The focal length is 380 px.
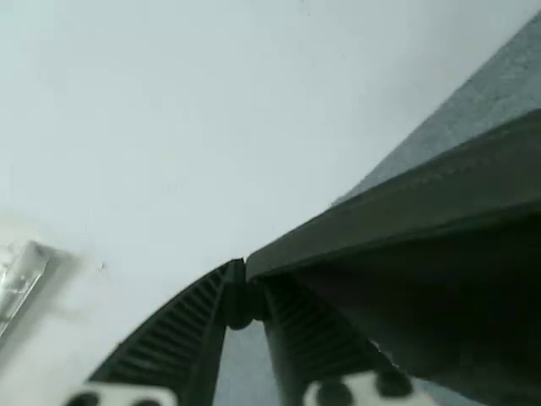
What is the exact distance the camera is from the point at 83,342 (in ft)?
1.51

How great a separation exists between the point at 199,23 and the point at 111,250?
25.0 cm

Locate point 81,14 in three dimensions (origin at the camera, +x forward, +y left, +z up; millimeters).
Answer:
(314, 154, 155)

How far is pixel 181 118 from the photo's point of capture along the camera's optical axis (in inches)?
14.79

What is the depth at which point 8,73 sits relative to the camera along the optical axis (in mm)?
317

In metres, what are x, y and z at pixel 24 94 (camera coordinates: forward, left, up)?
(0.328, 0.210, 0.094)

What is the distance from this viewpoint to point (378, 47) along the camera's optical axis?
15.52 inches

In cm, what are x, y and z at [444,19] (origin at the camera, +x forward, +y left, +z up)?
(38.9, -17.8, 18.8)

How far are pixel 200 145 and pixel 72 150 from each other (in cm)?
12.0

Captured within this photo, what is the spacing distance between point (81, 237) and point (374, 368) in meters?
0.39

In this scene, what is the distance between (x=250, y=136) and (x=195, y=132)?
0.06 metres

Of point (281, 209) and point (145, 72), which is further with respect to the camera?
point (281, 209)

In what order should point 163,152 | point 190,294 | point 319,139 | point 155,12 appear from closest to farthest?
point 190,294, point 155,12, point 163,152, point 319,139

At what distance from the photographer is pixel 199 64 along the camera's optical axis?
35.7 centimetres

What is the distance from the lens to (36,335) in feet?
1.42

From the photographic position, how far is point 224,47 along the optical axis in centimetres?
35.7

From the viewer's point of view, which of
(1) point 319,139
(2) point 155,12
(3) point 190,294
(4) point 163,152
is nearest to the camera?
(3) point 190,294

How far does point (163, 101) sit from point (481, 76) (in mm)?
325

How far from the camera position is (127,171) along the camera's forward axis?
382 mm

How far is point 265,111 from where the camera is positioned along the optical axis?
401 mm

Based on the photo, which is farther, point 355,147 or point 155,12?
point 355,147

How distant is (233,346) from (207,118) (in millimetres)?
313

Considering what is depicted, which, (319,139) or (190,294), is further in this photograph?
(319,139)
